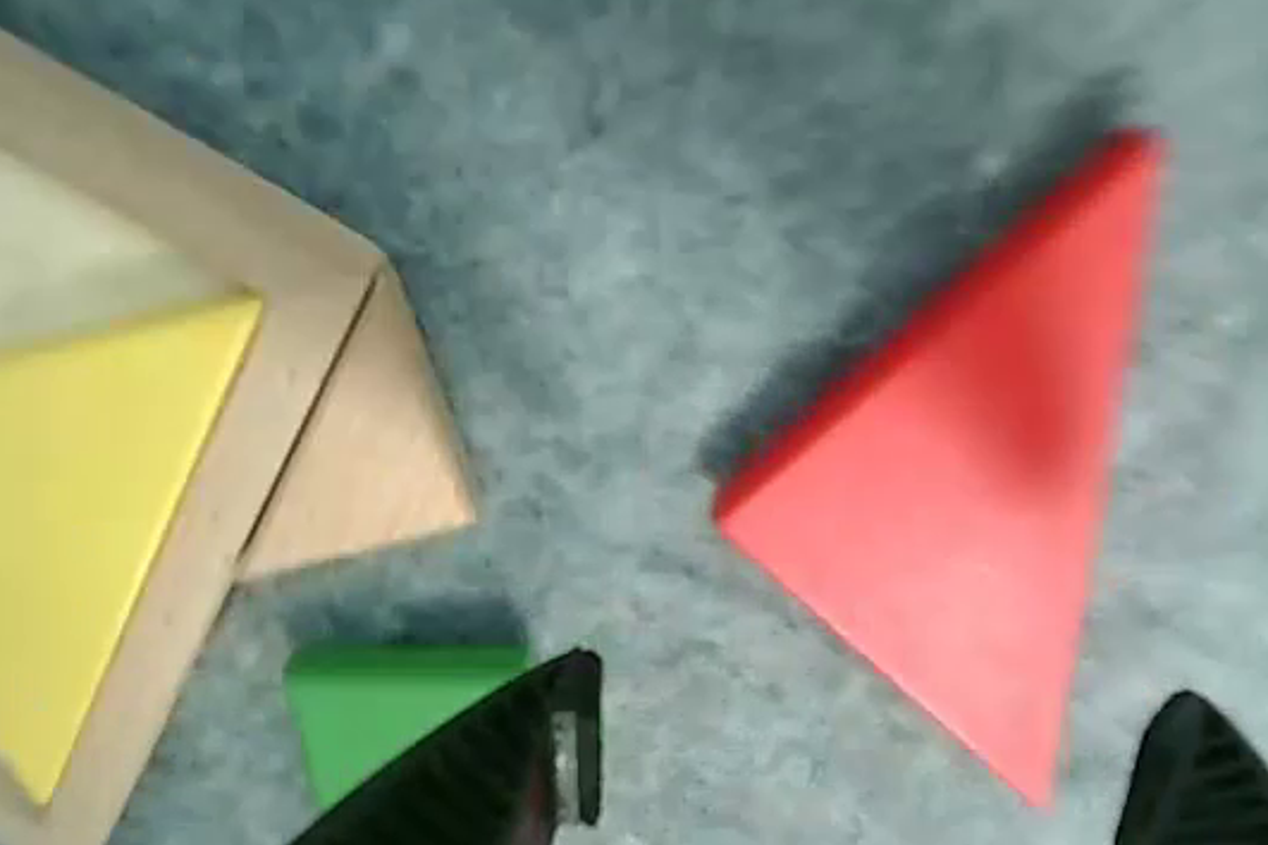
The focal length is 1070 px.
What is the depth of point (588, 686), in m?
0.113
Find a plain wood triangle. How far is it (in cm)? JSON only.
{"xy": [371, 445], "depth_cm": 13.6}
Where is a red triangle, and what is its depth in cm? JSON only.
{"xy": [968, 483], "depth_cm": 13.5}
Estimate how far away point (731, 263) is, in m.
0.132
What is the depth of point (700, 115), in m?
0.124
